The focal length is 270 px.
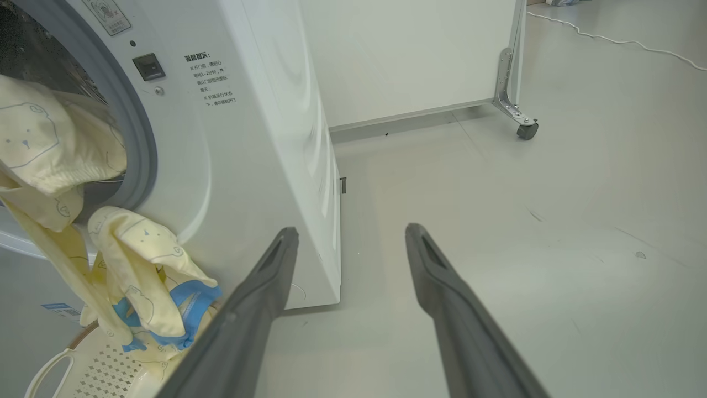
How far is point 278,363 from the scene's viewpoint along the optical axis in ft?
1.515

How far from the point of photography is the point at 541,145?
0.788 metres

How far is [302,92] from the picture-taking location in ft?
1.418

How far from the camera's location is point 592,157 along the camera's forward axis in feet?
2.348

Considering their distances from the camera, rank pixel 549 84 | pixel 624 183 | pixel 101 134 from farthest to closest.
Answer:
pixel 549 84 > pixel 624 183 > pixel 101 134

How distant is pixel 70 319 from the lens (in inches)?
20.28

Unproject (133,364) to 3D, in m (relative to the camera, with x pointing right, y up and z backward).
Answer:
(-0.356, -0.275, -0.434)

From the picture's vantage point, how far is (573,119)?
85.7cm

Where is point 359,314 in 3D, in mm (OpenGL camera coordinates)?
(16, -217, -502)

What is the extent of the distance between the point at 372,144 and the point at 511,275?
0.583 m

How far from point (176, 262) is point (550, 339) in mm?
558

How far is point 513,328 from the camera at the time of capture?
17.38 inches

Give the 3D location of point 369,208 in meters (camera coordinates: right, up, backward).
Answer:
(0.046, -0.030, -0.708)

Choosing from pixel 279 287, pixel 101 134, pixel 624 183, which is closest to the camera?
pixel 279 287

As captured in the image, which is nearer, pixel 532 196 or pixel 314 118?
pixel 314 118

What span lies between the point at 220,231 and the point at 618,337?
61.2 centimetres

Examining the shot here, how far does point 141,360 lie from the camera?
432mm

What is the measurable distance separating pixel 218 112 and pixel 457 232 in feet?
1.730

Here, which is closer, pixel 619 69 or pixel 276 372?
pixel 276 372

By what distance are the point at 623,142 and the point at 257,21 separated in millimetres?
975

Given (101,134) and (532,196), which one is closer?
(101,134)

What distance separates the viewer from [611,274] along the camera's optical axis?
0.480 metres

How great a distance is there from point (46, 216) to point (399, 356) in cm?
49.5
